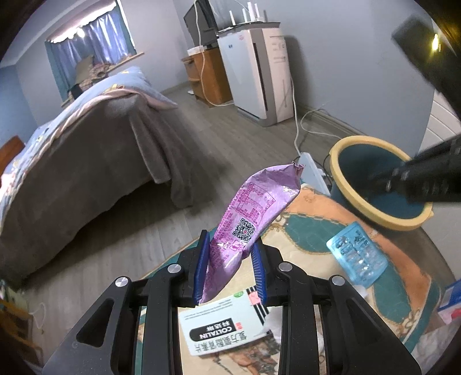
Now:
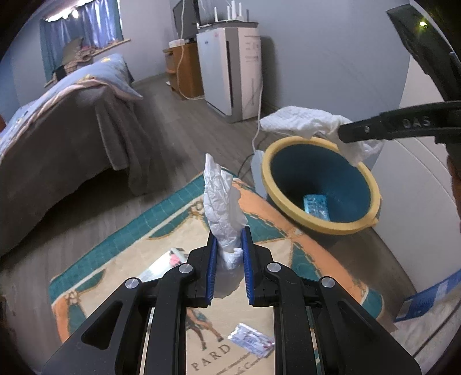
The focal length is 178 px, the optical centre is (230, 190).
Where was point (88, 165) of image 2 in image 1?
[125, 180]
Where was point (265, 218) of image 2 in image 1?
[345, 222]
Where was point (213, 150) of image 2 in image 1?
[255, 156]
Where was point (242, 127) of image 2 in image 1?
[278, 129]
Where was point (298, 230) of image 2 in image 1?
[375, 230]
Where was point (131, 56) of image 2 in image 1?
[147, 69]
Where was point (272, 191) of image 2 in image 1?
[350, 192]
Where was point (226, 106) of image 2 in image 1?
[260, 109]
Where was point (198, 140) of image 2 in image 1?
[236, 146]
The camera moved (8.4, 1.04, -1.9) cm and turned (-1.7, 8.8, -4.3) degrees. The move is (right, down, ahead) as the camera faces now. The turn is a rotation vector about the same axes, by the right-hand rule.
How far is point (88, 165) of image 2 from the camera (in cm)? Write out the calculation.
Same point in image 1: (125, 180)
Lens distortion: too large to triangulate
Depth by eye ≈ 49.6 cm
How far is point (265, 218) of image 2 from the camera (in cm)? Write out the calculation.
Same point in image 1: (345, 222)
Lens distortion: too large to triangulate
Depth by eye ≈ 28.3 cm
